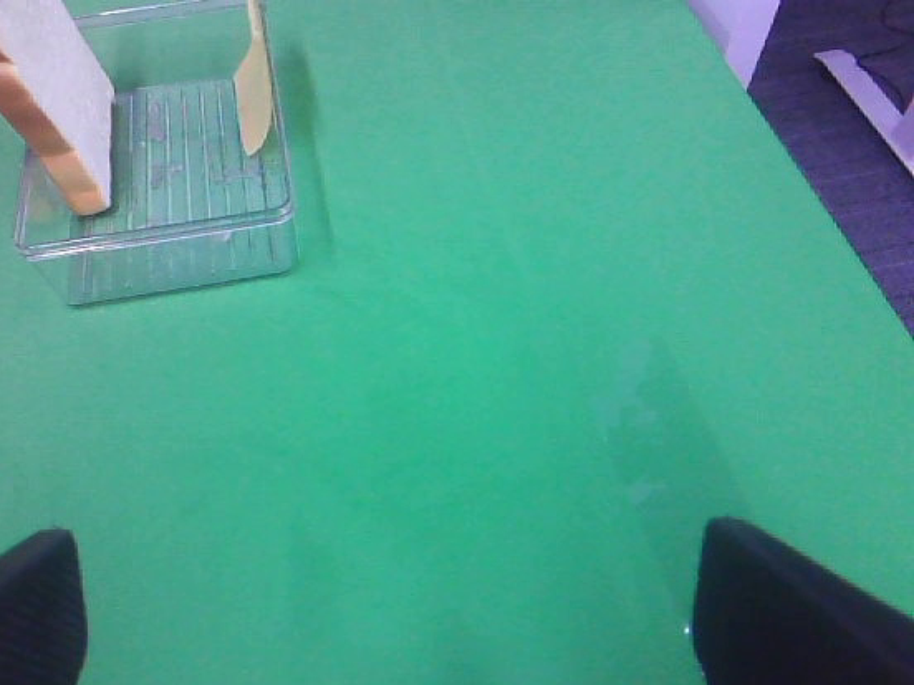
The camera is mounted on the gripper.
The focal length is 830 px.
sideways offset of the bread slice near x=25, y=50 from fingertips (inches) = 6.4 left
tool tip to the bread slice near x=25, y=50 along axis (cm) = 32.5
